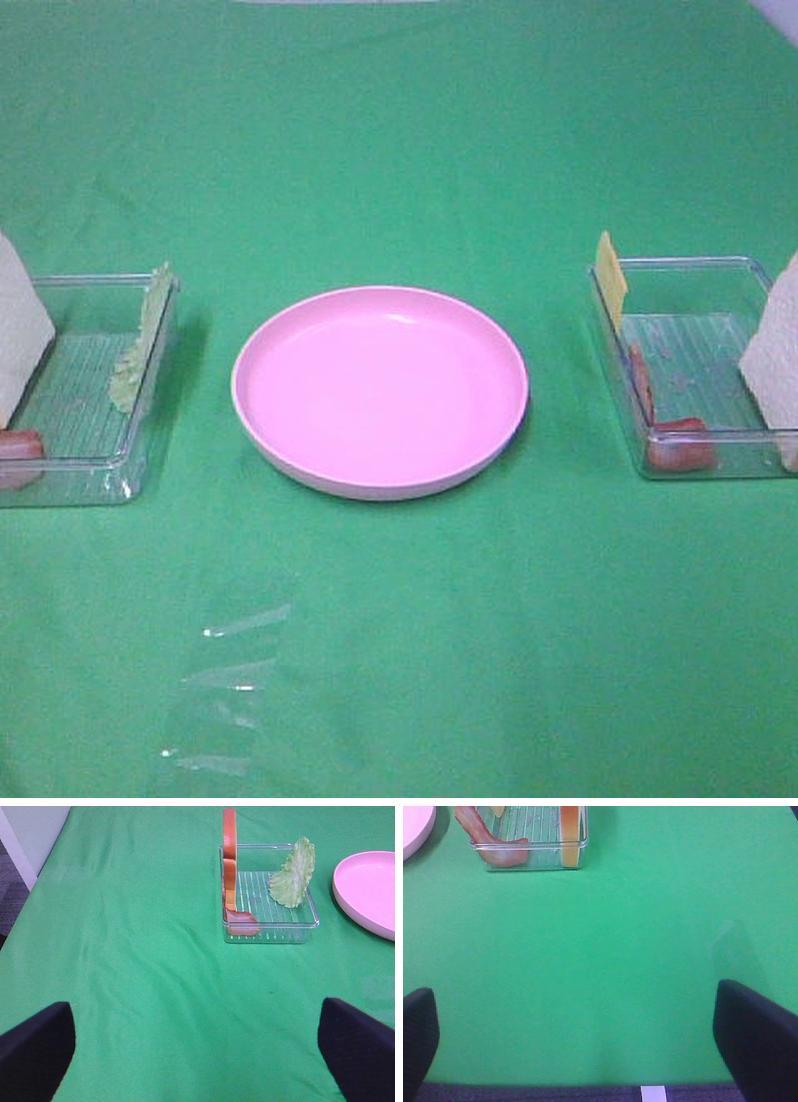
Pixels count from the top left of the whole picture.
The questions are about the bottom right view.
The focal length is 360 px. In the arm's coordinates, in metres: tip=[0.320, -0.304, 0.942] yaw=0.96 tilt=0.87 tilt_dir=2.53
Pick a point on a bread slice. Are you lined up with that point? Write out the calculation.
Bread slice: pixel (570, 809)
Spot straight below the gripper: (566, 1075)
Offset right in the picture ≈ 0.004 m
Offset up in the picture ≈ 0.240 m
Picture right, in the arm's axes = (cos(yaw), sin(yaw)) = (cos(0.96), sin(0.96)) = (0.574, 0.819)
Picture up, in the arm's axes = (-sin(yaw), cos(yaw)) = (-0.819, 0.574)
Move = offset right * picture right + offset up * picture up = 0.004 * (0.574, 0.819) + 0.240 * (-0.819, 0.574) = (-0.194, 0.141) m
Goal = tip + move = (0.320, -0.304) + (-0.194, 0.141) = (0.126, -0.163) m
Length of the move = sqrt((-0.194)^2 + 0.141^2) = 0.240 m
Lined up (within 0.02 m)? 0.240 >= 0.02, so no
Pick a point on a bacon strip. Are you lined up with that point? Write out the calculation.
Bacon strip: pixel (478, 827)
Spot straight below the gripper: (566, 1075)
Offset right in the picture ≈ -0.096 m
Offset up in the picture ≈ 0.249 m
Picture right, in the arm's axes = (cos(yaw), sin(yaw)) = (cos(0.96), sin(0.96)) = (0.574, 0.819)
Picture up, in the arm's axes = (-sin(yaw), cos(yaw)) = (-0.819, 0.574)
Move = offset right * picture right + offset up * picture up = -0.096 * (0.574, 0.819) + 0.249 * (-0.819, 0.574) = (-0.259, 0.064) m
Goal = tip + move = (0.320, -0.304) + (-0.259, 0.064) = (0.061, -0.240) m
Length of the move = sqrt((-0.259)^2 + 0.064^2) = 0.267 m
Lined up (within 0.02 m)? 0.267 >= 0.02, so no
